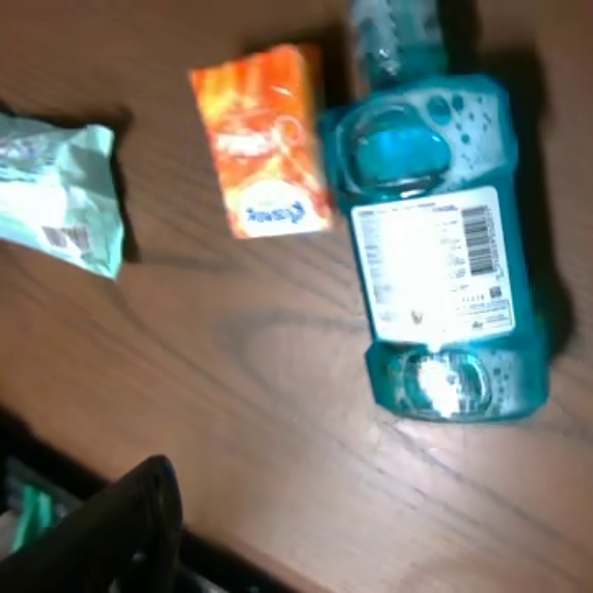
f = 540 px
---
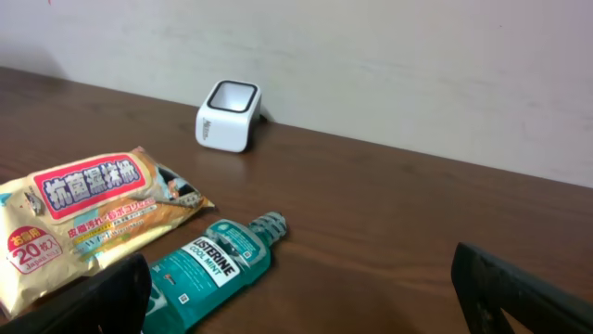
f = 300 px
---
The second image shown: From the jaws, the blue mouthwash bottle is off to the left as seen in the photo.
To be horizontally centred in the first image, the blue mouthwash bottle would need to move left.
